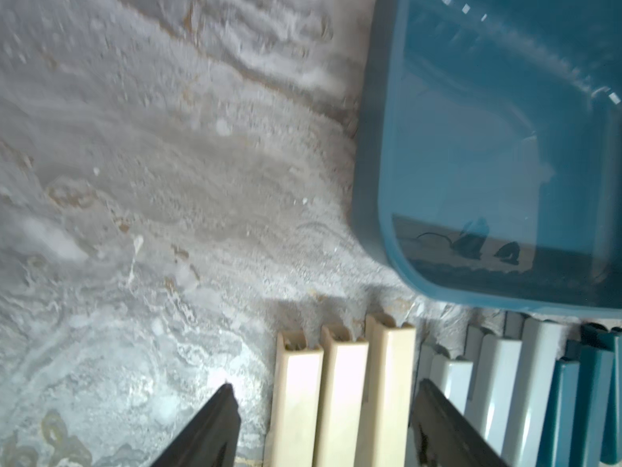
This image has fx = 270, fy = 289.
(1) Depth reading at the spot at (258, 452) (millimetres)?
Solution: 190 mm
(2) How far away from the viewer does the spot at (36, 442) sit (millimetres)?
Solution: 157 mm
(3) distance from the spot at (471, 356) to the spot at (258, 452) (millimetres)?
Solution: 193 mm
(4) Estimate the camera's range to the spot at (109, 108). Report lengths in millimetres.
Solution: 166 mm
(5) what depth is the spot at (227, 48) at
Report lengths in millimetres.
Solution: 183 mm
